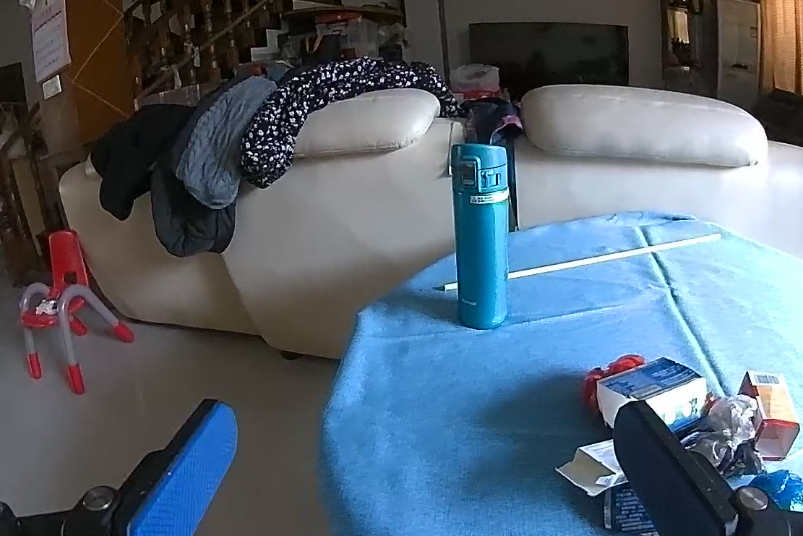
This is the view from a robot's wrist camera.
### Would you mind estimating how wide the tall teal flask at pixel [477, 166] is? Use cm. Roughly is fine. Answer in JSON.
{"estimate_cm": 6}

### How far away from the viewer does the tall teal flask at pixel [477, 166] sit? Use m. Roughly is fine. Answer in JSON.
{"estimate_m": 0.45}

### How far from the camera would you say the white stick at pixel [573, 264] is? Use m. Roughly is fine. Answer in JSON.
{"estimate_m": 0.68}

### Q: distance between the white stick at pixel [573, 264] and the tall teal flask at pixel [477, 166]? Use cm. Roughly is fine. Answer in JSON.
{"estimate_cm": 31}

